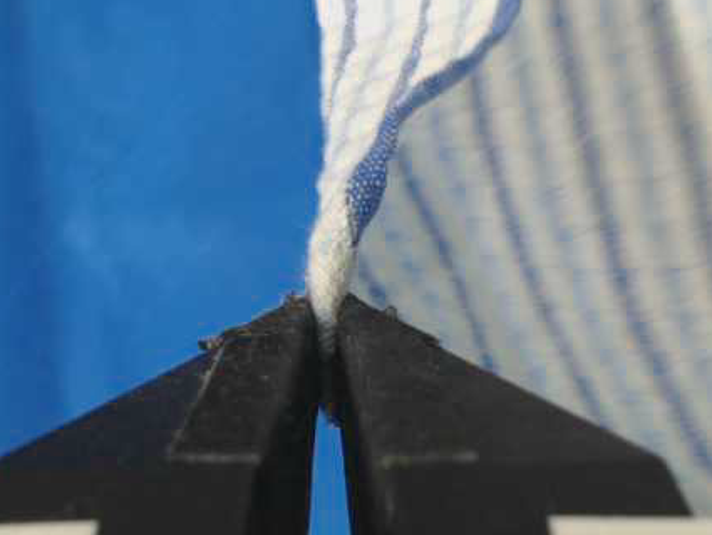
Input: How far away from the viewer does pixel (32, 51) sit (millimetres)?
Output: Close to 328 mm.
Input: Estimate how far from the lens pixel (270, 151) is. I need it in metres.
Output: 0.315 m or so.
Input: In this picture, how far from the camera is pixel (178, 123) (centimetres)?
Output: It's 31.9 cm away.
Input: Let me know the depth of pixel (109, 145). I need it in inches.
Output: Maybe 12.5 in.
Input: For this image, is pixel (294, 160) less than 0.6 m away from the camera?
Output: Yep.
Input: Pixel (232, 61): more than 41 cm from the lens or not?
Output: Nope.
